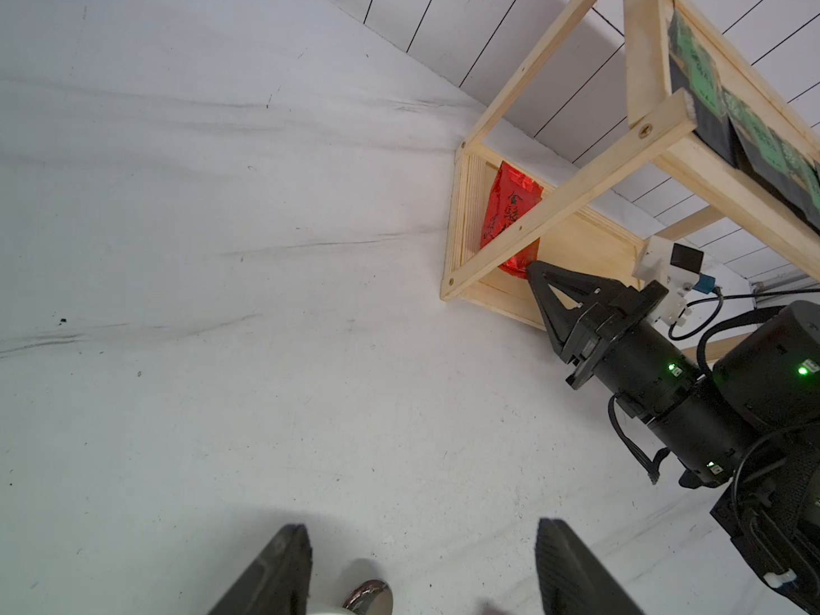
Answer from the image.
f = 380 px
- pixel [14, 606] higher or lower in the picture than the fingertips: lower
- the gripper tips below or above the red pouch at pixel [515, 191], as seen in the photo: below
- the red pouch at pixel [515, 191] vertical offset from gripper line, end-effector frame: 2 centimeters up
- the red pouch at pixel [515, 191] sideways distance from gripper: 11 centimeters to the right
